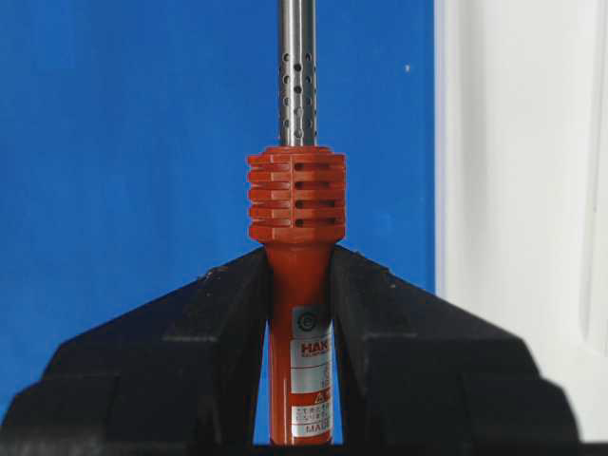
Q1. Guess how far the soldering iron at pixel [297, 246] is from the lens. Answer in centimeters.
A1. 15.0 cm

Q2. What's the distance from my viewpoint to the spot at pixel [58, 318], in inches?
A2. 12.6 in

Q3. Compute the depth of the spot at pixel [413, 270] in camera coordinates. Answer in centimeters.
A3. 33.1 cm

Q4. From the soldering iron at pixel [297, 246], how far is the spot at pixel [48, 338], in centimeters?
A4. 22.1 cm

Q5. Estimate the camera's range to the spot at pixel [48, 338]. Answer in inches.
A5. 12.6 in

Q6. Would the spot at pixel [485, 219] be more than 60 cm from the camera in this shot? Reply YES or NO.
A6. NO

